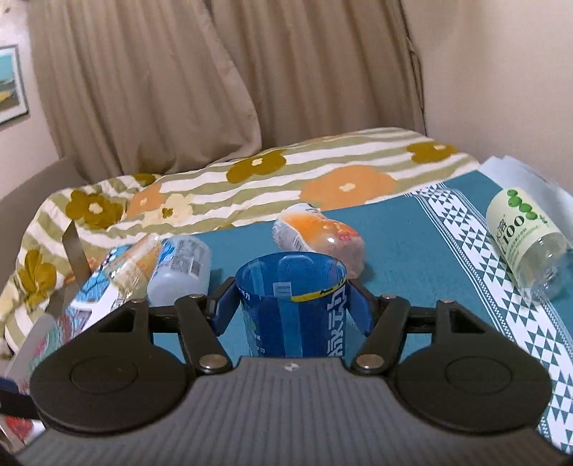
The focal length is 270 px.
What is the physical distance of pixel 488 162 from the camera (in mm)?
349

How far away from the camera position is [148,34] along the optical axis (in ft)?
3.324

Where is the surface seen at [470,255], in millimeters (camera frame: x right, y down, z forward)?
(185, 34, 227)

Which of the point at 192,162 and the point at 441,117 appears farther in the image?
the point at 192,162

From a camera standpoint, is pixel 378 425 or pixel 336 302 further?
pixel 336 302

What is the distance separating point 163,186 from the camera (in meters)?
1.162

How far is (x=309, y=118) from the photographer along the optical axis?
4.463 ft

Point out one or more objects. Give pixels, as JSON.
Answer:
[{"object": "clear blue plastic cup", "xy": [292, 305]}]

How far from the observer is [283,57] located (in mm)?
1178

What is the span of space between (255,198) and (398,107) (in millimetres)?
998

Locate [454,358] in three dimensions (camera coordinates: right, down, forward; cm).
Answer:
(4.1, 3.4, 5.0)

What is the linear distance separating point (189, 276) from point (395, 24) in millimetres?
1493

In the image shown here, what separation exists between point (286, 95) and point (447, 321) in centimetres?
140.0

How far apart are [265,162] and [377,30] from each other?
94.4cm

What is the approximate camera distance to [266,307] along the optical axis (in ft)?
0.376

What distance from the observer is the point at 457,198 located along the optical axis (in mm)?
312

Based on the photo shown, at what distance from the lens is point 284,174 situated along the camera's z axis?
0.974 meters
